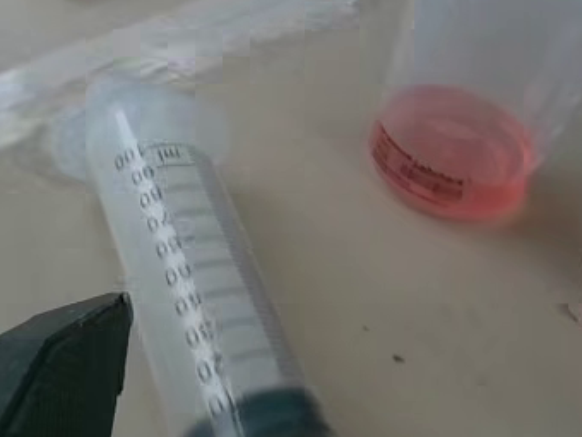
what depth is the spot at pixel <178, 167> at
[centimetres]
Its depth is about 19.1 cm.
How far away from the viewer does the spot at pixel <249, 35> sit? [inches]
Around 11.6 in.
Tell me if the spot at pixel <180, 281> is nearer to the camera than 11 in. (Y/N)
Y
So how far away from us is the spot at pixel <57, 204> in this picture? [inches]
It's roughly 7.9 in from the lens.
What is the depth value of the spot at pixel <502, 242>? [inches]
It's roughly 8.9 in from the lens.
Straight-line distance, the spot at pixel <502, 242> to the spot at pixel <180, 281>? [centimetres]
Approximately 11.8 cm.
